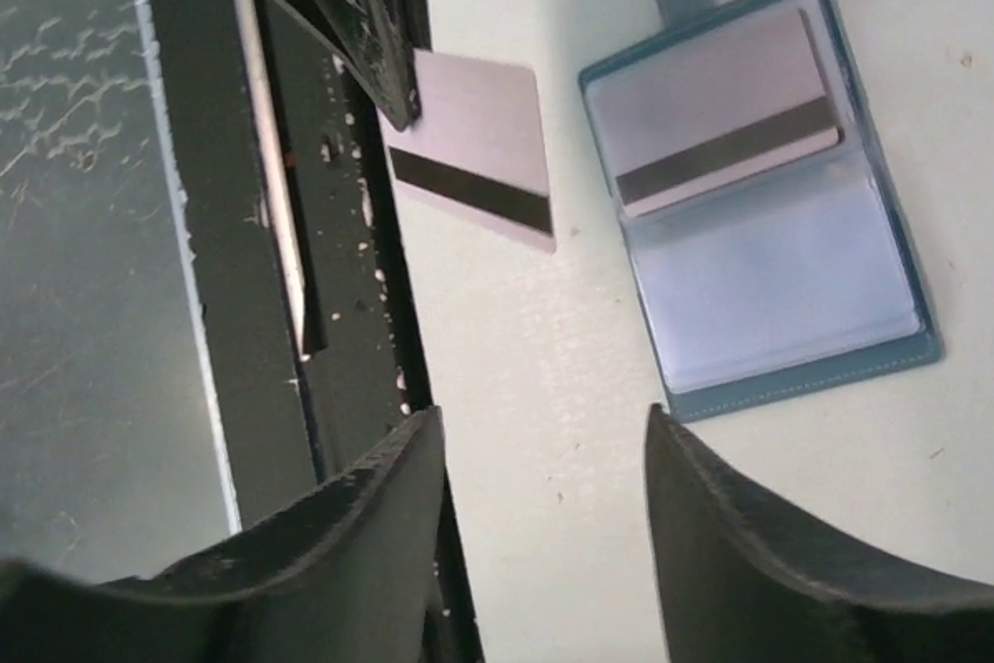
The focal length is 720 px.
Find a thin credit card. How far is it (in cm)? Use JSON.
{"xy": [467, 157], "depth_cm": 21.6}
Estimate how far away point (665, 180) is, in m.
0.29
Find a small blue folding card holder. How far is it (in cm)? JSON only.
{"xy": [775, 273], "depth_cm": 27.5}
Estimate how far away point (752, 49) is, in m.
0.28
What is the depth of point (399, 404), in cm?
35.3
